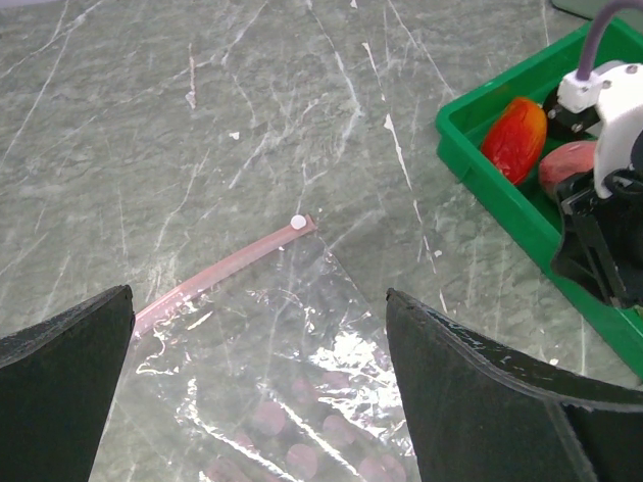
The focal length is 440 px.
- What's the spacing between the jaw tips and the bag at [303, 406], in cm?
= 28.3
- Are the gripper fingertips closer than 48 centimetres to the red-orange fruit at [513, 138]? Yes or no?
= Yes
